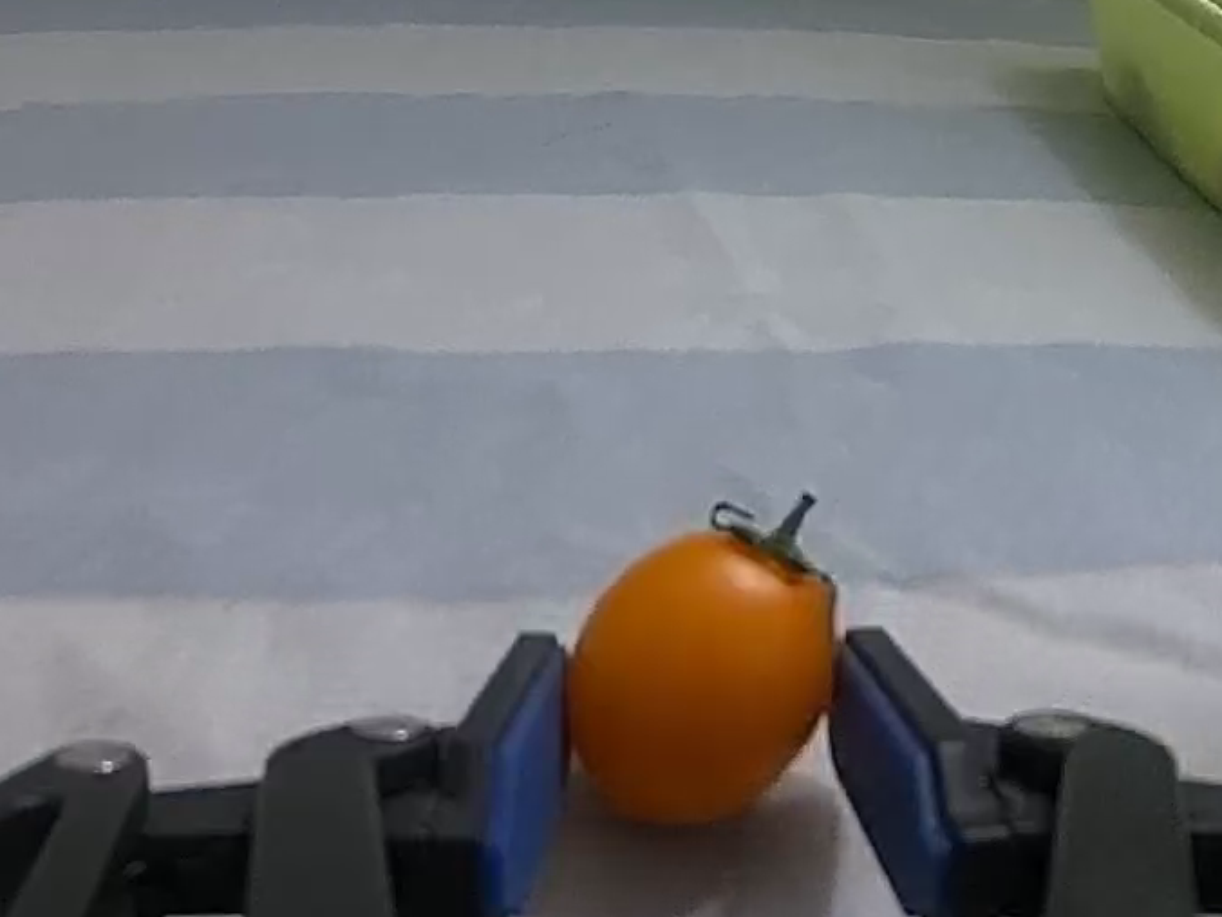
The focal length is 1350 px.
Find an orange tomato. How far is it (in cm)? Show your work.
Position in the image: (702, 677)
Edges: (689, 532), (720, 822)
Size in the image = √((720 - 689)² + (822 - 532)²) = 292 px
Real size ≈ 3.3 cm
Depth = focal length × real size / size in the image = 1350 × 3.3 / 292 = 15.3 cm
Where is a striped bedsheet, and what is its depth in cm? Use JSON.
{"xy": [147, 270], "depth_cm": 25.2}
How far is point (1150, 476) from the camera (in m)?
0.23
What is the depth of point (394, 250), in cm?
26.7
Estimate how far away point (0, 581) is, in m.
0.18
